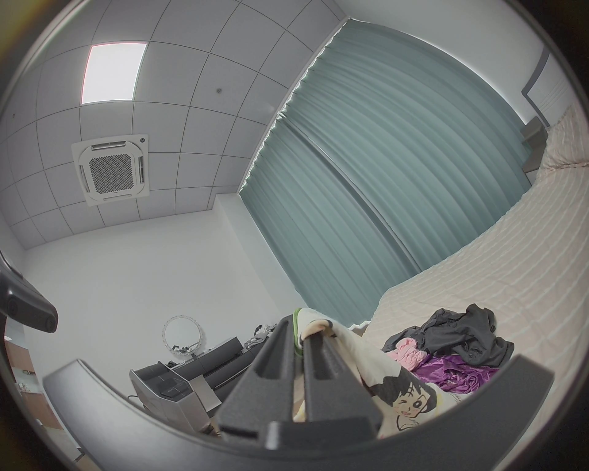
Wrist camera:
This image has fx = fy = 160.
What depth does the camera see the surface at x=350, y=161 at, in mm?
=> ~1470 millimetres
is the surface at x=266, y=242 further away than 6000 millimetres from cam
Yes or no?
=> no
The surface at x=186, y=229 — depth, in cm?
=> ~236.4 centimetres
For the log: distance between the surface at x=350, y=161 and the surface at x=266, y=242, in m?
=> ~1.756 metres
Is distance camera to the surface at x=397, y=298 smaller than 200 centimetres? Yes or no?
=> yes
